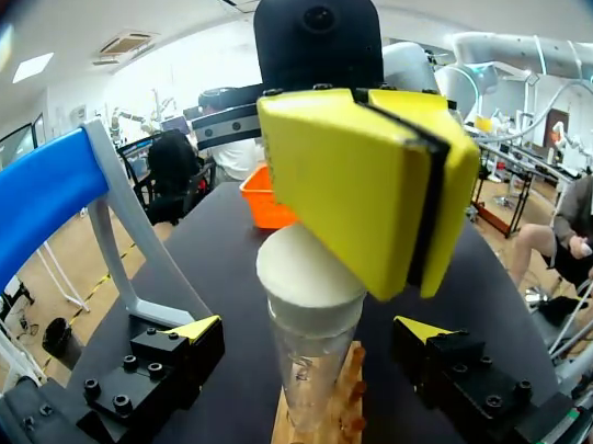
Of the point at 343,371 and the point at 167,111, which one is farther from the camera? the point at 167,111
What distance separates the point at 194,308 from the camera? No need to be exact. 231 millimeters
Depth of the point at 148,175 from the viewer? No need to be exact. 1199 millimeters
What's the depth of the point at 251,109 in this frame? No need to be exact. 104 millimeters
I'd like the distance from the camera to the point at 195,203. No need to be exact. 1295 millimeters
The point at 395,401: more than 70 millimeters from the lens or not? yes
